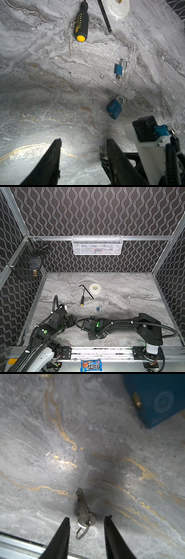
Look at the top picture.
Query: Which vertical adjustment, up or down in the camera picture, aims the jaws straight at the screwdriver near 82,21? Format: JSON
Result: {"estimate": "up"}
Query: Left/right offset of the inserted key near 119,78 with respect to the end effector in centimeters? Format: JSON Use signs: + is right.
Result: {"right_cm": 10.4}
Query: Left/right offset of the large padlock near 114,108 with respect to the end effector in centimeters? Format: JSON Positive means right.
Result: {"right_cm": 7.9}
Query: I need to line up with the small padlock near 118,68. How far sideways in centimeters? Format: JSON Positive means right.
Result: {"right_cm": 10.2}
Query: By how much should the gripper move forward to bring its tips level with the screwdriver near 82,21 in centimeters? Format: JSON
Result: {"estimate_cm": 19.8}
